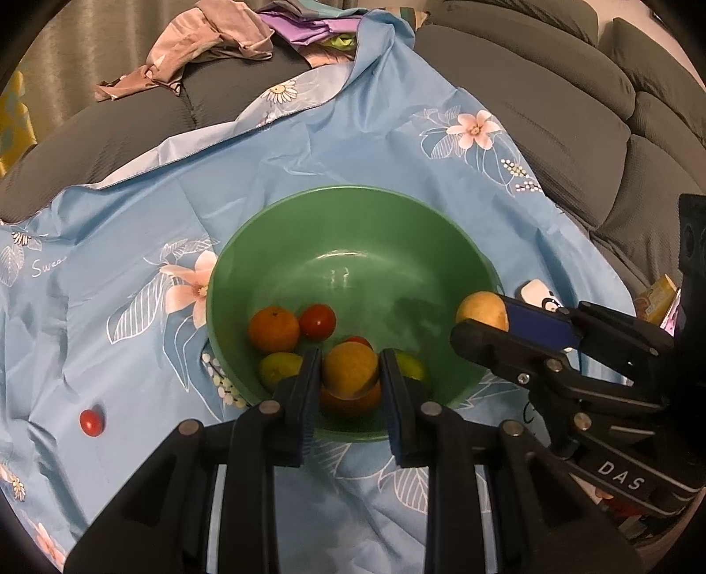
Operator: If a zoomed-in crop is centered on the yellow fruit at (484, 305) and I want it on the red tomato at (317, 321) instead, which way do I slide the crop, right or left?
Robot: left
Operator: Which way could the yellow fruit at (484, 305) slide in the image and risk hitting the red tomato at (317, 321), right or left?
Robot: left
